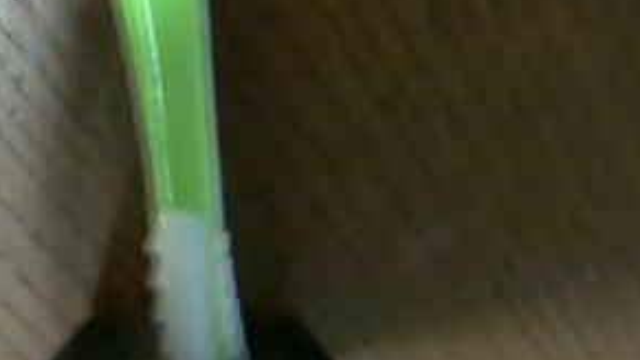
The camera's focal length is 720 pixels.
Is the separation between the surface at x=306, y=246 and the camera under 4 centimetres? no
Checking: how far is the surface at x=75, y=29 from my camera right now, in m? 0.074
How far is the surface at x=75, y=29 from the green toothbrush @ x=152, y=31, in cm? 1.0
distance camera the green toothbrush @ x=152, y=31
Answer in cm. 7.1
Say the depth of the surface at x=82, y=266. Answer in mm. 90
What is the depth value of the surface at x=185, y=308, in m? 0.089
